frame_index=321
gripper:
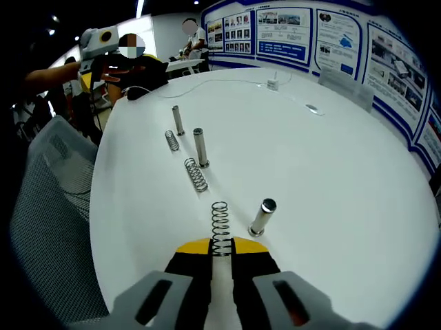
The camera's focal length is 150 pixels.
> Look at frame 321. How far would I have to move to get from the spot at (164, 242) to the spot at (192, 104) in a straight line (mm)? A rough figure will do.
Going straight from the spot at (164, 242) to the spot at (192, 104) covers 348mm.
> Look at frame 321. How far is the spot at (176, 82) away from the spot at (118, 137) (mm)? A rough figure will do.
The straight-line distance between the spot at (176, 82) and the spot at (118, 137) is 491mm.
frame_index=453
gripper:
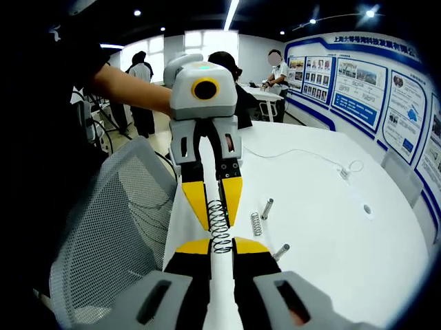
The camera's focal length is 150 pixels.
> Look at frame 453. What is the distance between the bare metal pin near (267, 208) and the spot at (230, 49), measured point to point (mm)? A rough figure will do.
The distance from the bare metal pin near (267, 208) to the spot at (230, 49) is 4773mm.
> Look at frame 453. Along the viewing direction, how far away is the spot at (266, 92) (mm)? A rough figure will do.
The photo places the spot at (266, 92) at a depth of 2297mm.
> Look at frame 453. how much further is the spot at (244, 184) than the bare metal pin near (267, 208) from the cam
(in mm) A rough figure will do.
From the viewpoint, the spot at (244, 184) is farther than the bare metal pin near (267, 208) by approximately 109mm.
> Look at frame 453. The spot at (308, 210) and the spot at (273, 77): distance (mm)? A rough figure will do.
The spot at (273, 77) lies at a distance from the spot at (308, 210) of about 2922mm.
